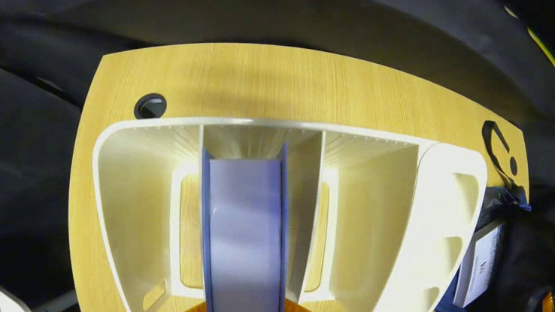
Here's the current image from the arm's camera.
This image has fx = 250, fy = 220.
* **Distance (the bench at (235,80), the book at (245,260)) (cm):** 30.8
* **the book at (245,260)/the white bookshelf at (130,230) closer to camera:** book
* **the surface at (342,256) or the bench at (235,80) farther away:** bench at (235,80)
